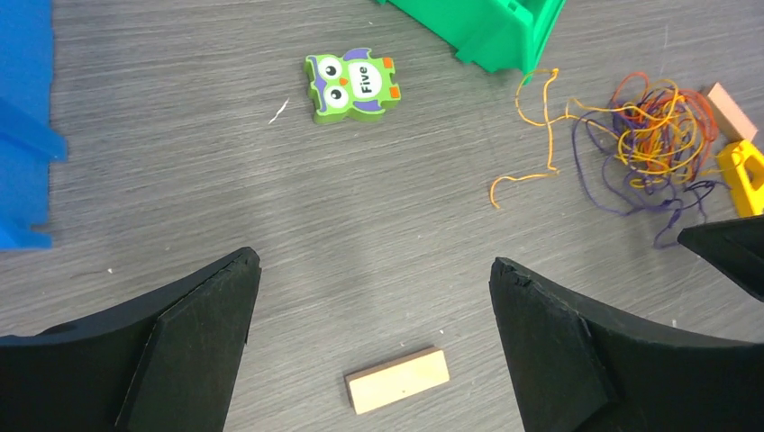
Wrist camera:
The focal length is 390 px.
**Question:** Please report the left/right offset of the green owl-shaped toy located at <354, 90> from the gripper.
**Answer:** 1.7cm to the left.

**Question:** How far ahead of the fingertips, in the direction they point, is the green owl-shaped toy located at <354, 90>?
**Answer:** 18.4cm.

**Question:** Do you know how far the fingertips are from the green plastic bin located at <497, 31>?
**Answer:** 23.9cm.

